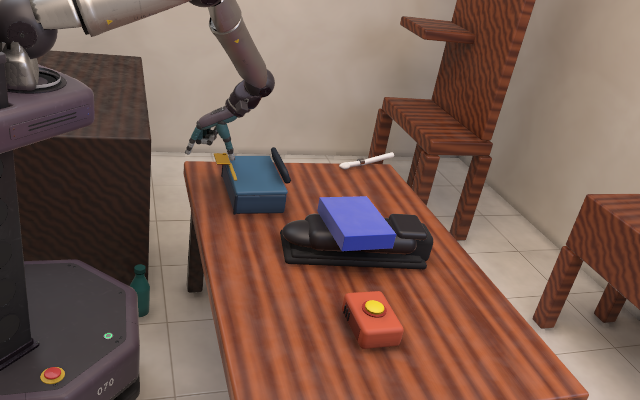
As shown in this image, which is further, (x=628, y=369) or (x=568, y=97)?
(x=568, y=97)

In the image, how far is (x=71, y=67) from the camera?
6.791 ft

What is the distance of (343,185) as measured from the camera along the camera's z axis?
1.811 m

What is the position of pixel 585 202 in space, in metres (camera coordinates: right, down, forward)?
(0.854, 0.008, 1.881)

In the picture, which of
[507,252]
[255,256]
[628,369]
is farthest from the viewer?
[507,252]

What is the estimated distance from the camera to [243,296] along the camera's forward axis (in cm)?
126.1

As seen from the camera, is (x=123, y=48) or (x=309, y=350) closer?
(x=309, y=350)

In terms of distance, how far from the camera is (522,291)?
2.267m

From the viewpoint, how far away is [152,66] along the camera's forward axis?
2.630 meters

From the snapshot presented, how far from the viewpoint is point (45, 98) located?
1090 mm

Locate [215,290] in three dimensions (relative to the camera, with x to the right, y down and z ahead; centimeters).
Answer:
(-22.6, 19.6, 126.4)

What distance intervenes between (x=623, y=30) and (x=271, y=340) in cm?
193.8

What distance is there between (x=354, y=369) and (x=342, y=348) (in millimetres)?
58

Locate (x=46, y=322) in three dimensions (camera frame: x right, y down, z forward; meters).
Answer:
(-0.641, 0.287, 1.371)

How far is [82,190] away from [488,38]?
1.590 m

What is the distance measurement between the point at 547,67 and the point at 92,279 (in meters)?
2.158

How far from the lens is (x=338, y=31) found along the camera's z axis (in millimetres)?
2798

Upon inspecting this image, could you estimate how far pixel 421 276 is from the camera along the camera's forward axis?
4.713 ft

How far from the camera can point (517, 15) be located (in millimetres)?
2118

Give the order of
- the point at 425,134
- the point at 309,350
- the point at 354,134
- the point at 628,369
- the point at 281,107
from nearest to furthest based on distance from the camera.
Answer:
1. the point at 309,350
2. the point at 628,369
3. the point at 425,134
4. the point at 281,107
5. the point at 354,134

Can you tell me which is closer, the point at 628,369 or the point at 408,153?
the point at 628,369

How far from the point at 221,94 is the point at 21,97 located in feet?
5.712

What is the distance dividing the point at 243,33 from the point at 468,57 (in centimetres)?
138.7
